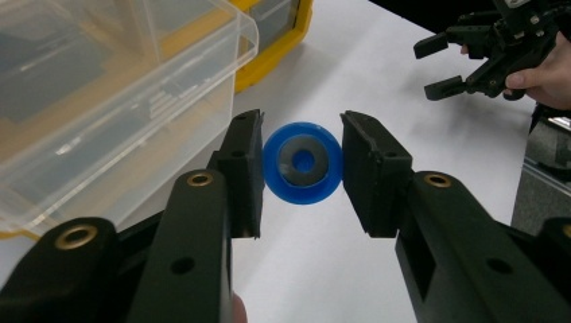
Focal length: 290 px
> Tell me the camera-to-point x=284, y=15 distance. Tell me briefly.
Depth: 37.6 cm.
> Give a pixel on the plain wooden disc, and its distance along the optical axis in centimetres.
I can't tell, because I don't see any plain wooden disc.
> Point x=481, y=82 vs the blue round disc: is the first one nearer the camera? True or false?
false
